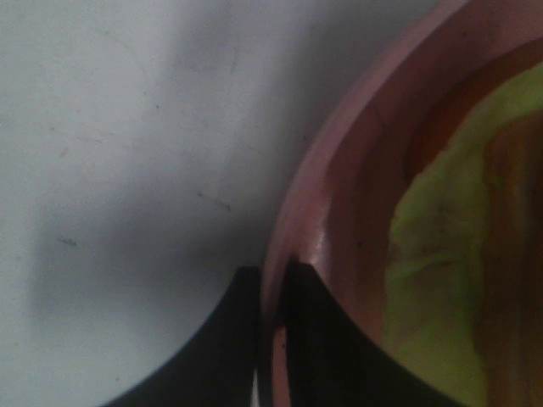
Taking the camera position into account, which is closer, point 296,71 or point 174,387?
point 174,387

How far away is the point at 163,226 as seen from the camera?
0.12 metres

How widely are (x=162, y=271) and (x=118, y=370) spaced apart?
0.04m

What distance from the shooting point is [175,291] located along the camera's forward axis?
0.13m

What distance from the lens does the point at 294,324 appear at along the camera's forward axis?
0.313 ft

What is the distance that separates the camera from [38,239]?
12.1 cm

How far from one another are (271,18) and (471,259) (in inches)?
3.42

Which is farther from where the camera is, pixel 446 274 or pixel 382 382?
pixel 446 274

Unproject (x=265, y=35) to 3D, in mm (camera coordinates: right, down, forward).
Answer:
(-1, -41, 114)

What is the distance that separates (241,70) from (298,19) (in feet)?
0.07

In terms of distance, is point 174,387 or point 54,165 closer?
point 174,387

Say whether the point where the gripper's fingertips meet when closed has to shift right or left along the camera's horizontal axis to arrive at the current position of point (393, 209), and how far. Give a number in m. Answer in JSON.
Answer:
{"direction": "right", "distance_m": 0.033}

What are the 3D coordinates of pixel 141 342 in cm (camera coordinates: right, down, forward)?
(-4.1, 4.9, 13.5)

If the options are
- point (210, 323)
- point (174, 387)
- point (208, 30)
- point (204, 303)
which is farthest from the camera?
point (204, 303)

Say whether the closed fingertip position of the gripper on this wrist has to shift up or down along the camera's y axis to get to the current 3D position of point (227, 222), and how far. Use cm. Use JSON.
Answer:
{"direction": "up", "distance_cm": 2.1}

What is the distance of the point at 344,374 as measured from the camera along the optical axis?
0.223ft

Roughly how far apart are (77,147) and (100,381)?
0.248 feet

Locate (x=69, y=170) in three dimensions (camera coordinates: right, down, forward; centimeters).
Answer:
(-5.5, -0.4, 11.6)

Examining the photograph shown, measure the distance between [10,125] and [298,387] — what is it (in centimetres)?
9.6

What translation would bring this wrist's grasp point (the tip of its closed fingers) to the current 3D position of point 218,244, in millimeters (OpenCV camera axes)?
(-16, -14, 9)

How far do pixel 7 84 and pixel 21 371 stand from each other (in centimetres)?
8.7

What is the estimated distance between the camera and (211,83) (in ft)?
0.38

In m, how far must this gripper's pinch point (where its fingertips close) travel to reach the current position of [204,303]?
0.03

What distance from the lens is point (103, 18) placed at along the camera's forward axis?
0.11 meters

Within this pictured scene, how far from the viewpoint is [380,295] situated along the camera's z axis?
0.397 feet

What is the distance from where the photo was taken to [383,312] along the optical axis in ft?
0.40

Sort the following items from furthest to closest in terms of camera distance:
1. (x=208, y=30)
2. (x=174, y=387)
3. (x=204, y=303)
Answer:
(x=204, y=303) → (x=208, y=30) → (x=174, y=387)
